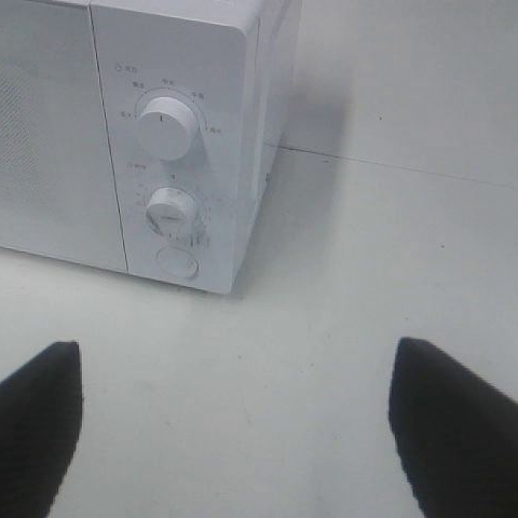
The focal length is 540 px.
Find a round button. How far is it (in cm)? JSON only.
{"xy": [166, 124], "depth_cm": 33.3}
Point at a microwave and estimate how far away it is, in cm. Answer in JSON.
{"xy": [101, 134], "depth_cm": 37.0}
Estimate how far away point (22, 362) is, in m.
0.43
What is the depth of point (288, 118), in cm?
68.3
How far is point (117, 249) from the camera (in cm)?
45.4
